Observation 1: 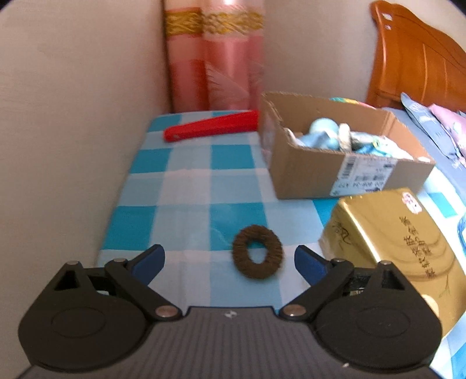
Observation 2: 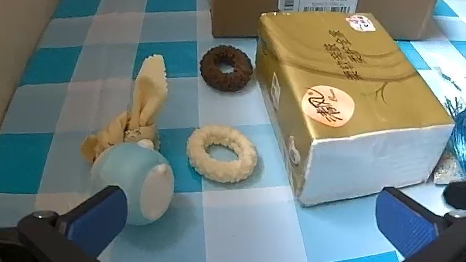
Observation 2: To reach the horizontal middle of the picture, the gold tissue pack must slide left.
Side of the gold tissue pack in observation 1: right.
